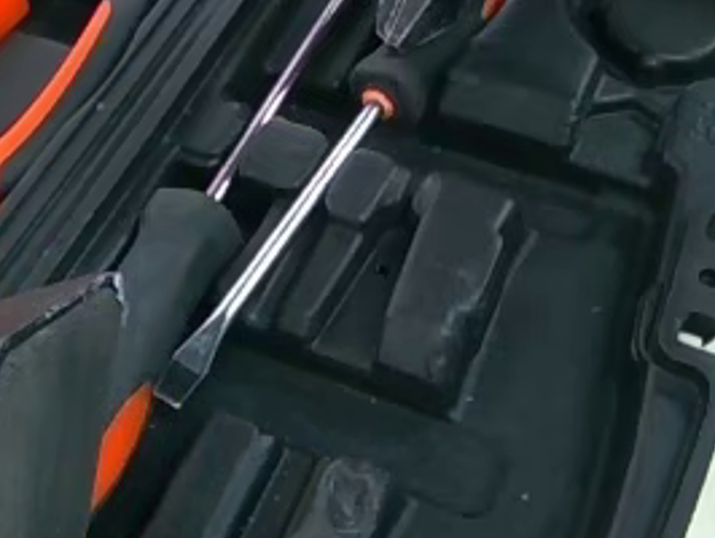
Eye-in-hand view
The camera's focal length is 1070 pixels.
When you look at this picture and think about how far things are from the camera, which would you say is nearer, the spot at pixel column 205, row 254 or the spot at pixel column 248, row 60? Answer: the spot at pixel column 205, row 254
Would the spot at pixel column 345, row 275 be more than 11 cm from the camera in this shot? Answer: yes
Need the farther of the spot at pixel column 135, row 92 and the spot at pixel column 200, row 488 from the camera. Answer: the spot at pixel column 135, row 92
